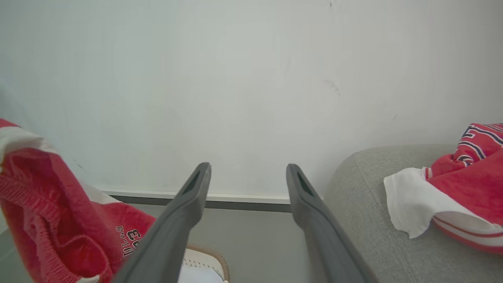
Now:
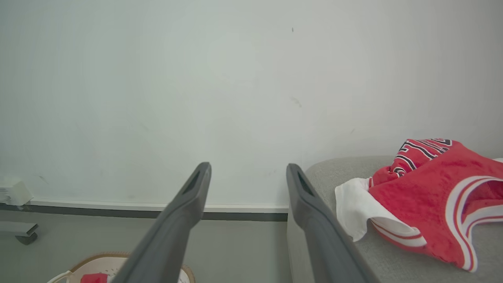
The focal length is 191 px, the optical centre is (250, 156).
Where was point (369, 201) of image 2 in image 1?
[435, 193]
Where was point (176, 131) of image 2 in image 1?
[205, 120]
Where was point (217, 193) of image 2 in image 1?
[245, 183]
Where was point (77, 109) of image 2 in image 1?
[111, 101]
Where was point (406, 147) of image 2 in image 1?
[472, 133]
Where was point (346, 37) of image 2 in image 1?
[392, 10]
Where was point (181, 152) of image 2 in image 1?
[211, 142]
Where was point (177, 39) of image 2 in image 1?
[207, 24]
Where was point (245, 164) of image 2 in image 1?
[275, 153]
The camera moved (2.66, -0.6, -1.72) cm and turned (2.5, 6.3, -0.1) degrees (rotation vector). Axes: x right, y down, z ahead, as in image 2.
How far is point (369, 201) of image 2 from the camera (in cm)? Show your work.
Same point in image 1: (435, 193)
Lens distortion: too large to triangulate
Depth: about 21.9 cm
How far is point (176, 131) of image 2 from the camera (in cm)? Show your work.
Same point in image 1: (205, 120)
Lens distortion: small
Without the rotation = (205, 120) rotated by (-2.5, -6.3, 0.1) degrees = (183, 127)
Shift in x = 183 - 176 = 7 px, too small to triangulate
Depth: about 55.3 cm
